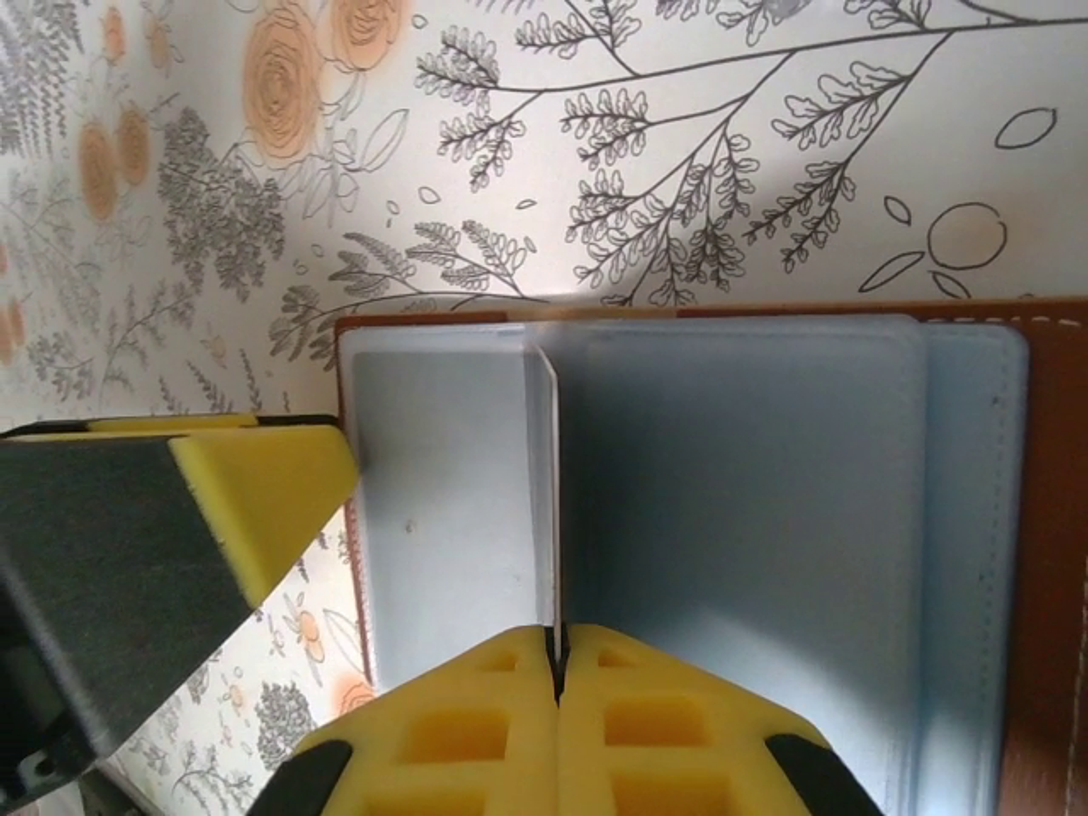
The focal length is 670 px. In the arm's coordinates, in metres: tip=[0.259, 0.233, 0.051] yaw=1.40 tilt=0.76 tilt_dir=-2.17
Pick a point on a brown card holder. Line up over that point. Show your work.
Brown card holder: at (1044, 769)
Going straight down, the gripper lands at: (661, 594)
Error right in the image ≈ 0.054 m
Error up in the image ≈ -0.011 m
Image right, in the arm's axes = (cos(yaw), sin(yaw)) = (cos(1.40), sin(1.40)) = (0.170, 0.985)
Image up, in the arm's axes = (-sin(yaw), cos(yaw)) = (-0.985, 0.170)
Move = error right × image right + error up × image up = 0.054 × (0.170, 0.985) + (-0.011) × (-0.985, 0.170) = (0.020, 0.051) m
Goal = tip + move = (0.259, 0.233) + (0.020, 0.051) = (0.279, 0.284) m
Length of the move = √(0.020² + 0.051²) = 0.055 m
Lined up already (within 0.02 m)? 0.055 ≥ 0.02, so no
